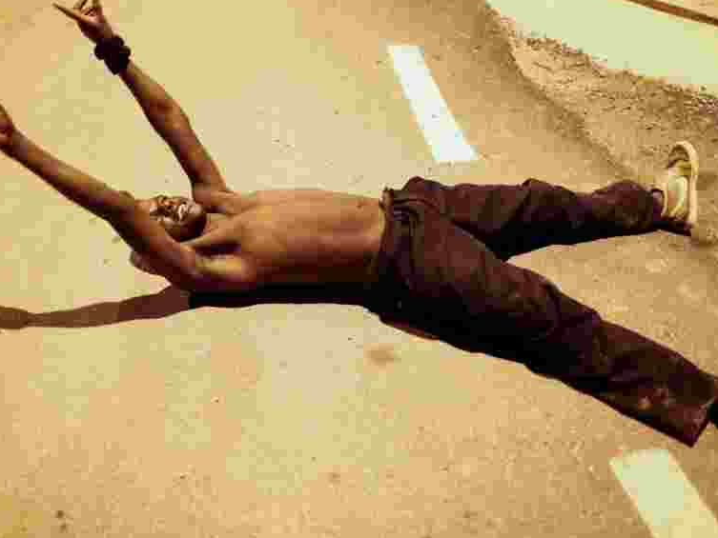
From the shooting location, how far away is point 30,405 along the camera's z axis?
2.39 metres

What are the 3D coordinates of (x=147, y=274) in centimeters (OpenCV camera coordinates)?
(-88, 2, 279)

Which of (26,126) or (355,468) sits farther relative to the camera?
(26,126)

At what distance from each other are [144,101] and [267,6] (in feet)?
7.08

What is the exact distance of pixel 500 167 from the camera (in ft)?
10.4

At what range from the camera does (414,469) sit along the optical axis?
216 cm

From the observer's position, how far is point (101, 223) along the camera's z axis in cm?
300

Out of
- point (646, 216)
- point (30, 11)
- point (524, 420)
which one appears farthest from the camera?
point (30, 11)

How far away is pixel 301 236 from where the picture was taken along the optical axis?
2283 millimetres

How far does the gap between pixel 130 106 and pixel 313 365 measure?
6.45 ft

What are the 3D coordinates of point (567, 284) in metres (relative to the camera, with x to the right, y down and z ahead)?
(0.84, 0.06, 2.66)

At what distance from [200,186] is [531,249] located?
136cm

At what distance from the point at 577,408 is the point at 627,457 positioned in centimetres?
22

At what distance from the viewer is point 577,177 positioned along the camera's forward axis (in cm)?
311

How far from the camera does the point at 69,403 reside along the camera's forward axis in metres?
2.39

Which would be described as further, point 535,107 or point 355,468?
point 535,107

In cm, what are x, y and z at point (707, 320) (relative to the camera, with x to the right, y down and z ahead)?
(132, 19, 250)

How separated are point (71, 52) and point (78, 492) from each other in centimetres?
284

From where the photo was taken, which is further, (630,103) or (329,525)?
(630,103)

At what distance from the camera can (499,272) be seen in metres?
2.25

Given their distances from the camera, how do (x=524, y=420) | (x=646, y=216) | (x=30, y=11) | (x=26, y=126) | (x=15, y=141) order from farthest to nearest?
(x=30, y=11)
(x=26, y=126)
(x=646, y=216)
(x=524, y=420)
(x=15, y=141)

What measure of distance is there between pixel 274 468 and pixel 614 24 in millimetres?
3426

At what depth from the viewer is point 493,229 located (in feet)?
8.37
